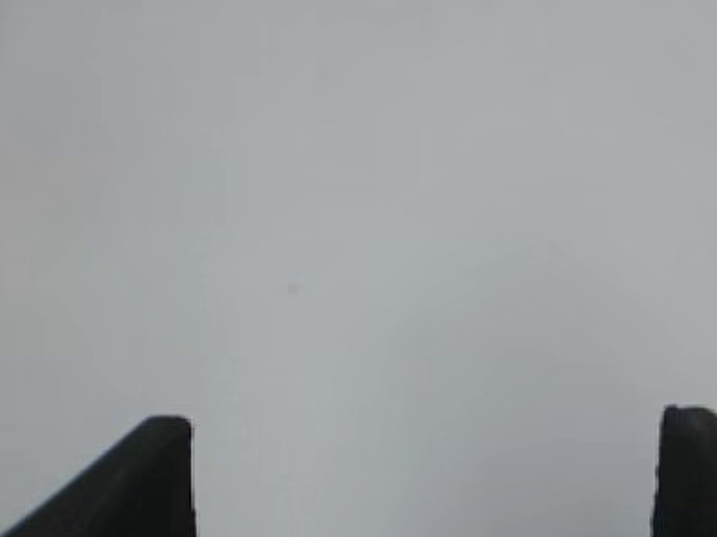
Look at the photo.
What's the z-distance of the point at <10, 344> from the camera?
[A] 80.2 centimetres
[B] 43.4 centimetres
[B]
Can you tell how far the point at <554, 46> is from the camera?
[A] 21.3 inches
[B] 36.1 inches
[A]
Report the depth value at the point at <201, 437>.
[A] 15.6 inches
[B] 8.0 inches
[A]
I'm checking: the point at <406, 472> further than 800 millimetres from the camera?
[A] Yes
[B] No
[B]
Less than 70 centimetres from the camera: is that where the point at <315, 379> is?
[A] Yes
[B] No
[A]
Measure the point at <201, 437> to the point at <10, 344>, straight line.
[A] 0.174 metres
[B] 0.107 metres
[B]
